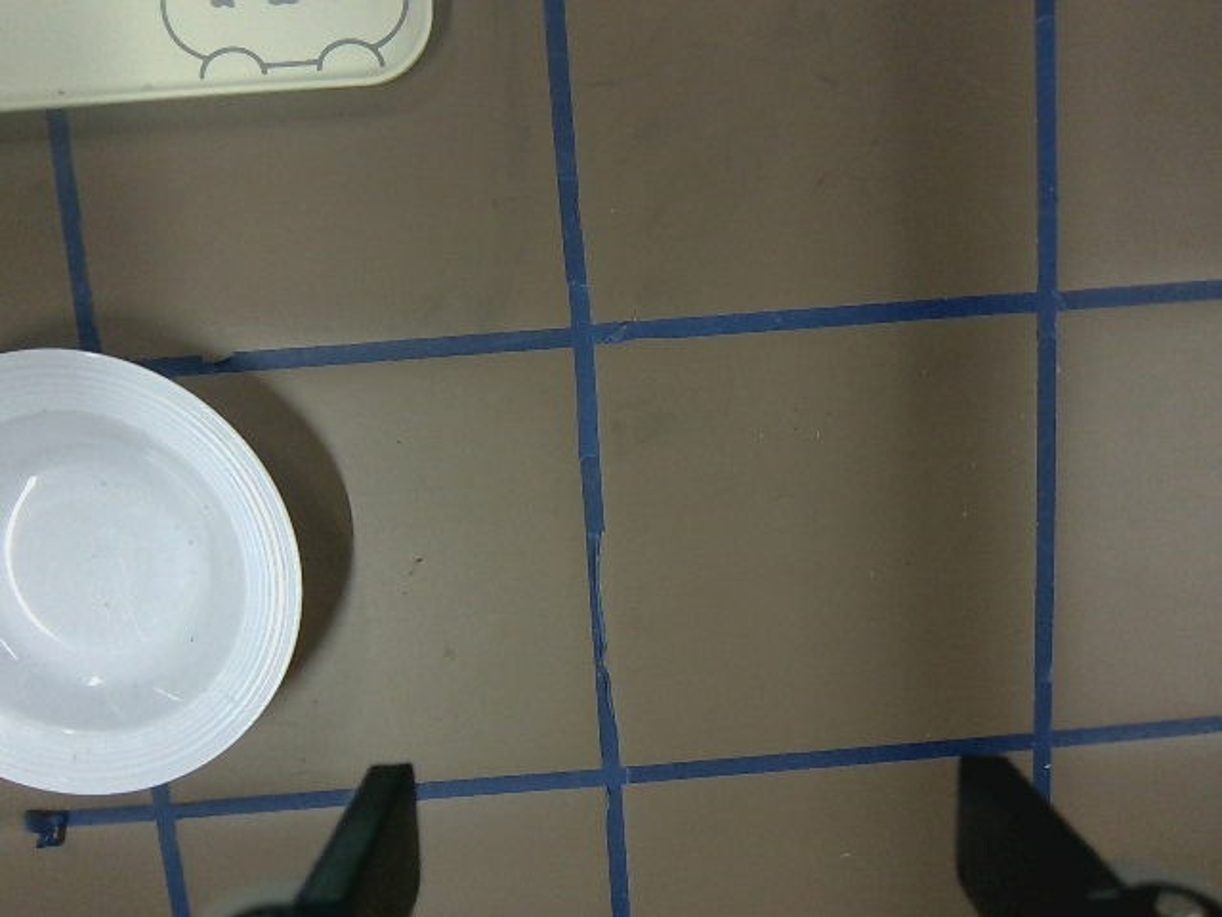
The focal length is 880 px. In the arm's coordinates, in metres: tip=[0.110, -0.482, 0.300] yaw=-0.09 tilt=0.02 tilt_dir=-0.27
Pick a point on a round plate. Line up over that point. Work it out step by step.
Round plate: at (149, 577)
Spot straight below the gripper: (630, 513)
Error right in the picture: about -0.249 m
Error up in the picture: about -0.027 m
Picture right, in the arm's axes = (cos(yaw), sin(yaw)) = (cos(-0.09), sin(-0.09)) = (0.996, -0.090)
Picture up, in the arm's axes = (-sin(yaw), cos(yaw)) = (0.090, 0.996)
Move = error right * picture right + error up * picture up = -0.249 * (0.996, -0.090) + (-0.027) * (0.090, 0.996) = (-0.250, -0.004) m
New position = tip + move = (0.110, -0.482) + (-0.250, -0.004) = (-0.140, -0.486) m
Distance to move = sqrt((-0.250)^2 + (-0.004)^2) = 0.250 m
Already lined up (within 0.02 m)? 0.250 >= 0.02, so no
